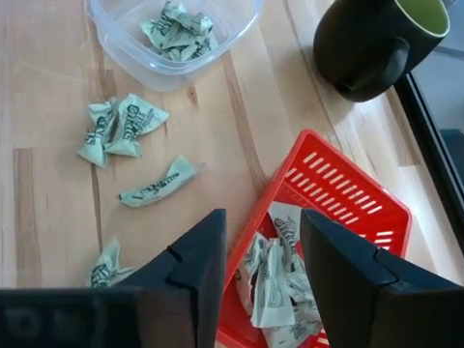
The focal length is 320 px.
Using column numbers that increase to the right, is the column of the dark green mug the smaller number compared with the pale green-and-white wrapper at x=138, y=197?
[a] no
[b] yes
a
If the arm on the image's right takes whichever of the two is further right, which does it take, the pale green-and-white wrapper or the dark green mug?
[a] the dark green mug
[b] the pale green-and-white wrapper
a
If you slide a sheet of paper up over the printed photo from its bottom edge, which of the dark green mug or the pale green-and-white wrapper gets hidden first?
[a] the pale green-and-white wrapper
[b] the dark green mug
a
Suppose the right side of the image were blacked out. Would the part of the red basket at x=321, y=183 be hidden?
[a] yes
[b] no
a
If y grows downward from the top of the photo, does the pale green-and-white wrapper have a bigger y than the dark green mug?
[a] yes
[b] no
a
